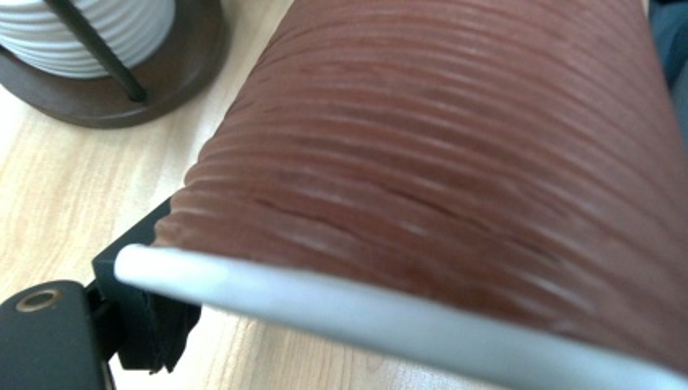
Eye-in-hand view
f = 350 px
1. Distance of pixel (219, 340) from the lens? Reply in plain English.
In camera coordinates, pixel (219, 340) has a depth of 15.0 centimetres.
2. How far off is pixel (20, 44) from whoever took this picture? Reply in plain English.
Seen from the camera, pixel (20, 44) lies at a depth of 13.5 centimetres.
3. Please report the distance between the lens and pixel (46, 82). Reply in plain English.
Looking through the camera, pixel (46, 82) is about 15.4 centimetres away.
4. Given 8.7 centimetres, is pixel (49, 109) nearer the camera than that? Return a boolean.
false
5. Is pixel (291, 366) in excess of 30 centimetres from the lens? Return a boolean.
false
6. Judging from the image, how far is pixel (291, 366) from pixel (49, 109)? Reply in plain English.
distance from pixel (291, 366) to pixel (49, 109) is roughly 15.5 centimetres
